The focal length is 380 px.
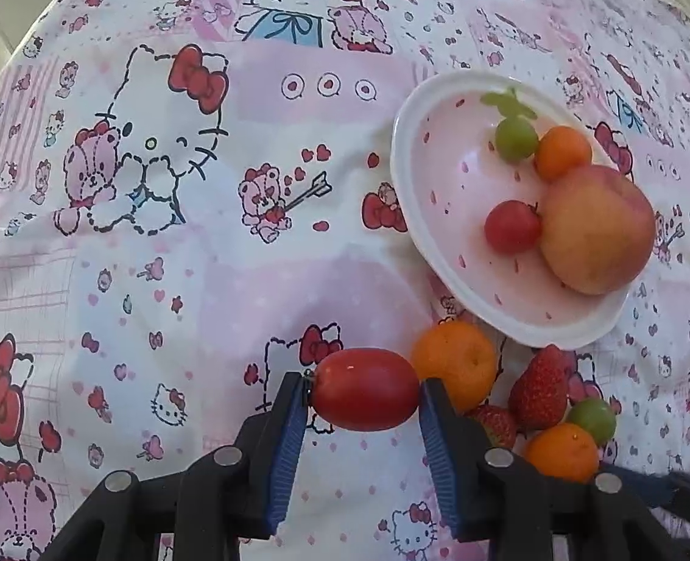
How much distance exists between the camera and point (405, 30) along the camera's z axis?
24.0cm

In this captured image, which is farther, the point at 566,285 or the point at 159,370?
the point at 566,285

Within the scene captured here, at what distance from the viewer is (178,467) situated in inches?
5.64

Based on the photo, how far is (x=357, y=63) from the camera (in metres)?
0.214

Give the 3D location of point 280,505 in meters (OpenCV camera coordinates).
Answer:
(-0.015, 0.050, 0.072)

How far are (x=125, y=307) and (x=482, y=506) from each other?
0.159 metres

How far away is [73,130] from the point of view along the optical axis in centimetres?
16.9

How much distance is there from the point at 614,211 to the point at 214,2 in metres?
0.288

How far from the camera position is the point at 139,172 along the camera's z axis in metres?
0.181

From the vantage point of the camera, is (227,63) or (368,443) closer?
(368,443)

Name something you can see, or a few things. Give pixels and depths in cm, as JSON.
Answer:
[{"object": "pink plate", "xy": [436, 260], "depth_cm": 18.1}, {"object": "red cherry tomato", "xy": [364, 398], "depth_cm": 10.7}, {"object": "green grape", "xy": [594, 419], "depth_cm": 16.4}, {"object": "pink cartoon-print cloth", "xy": [147, 296], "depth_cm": 15.4}]

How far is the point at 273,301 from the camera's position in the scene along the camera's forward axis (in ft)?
0.549

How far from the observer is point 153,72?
18.1 cm

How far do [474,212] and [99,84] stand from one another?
0.254m

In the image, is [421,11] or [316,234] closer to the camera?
[316,234]

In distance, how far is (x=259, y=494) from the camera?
0.225 ft

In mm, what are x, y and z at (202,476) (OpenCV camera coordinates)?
(-32, 42, 70)

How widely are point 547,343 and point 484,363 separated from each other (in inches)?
1.87
